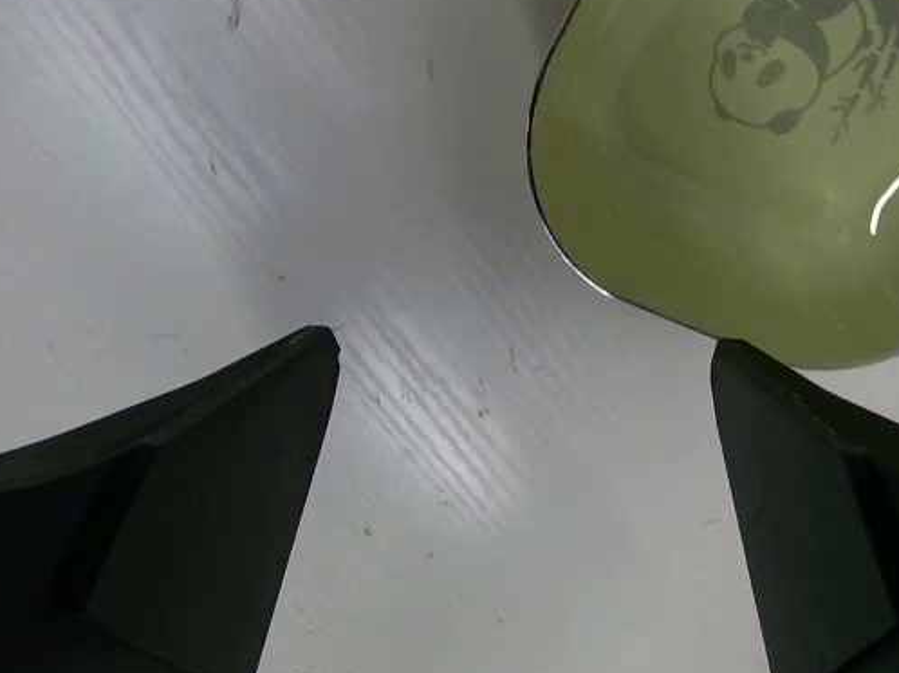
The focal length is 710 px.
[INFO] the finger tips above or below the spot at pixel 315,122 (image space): below
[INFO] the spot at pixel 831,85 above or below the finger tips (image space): above
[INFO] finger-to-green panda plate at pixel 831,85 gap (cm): 11.8
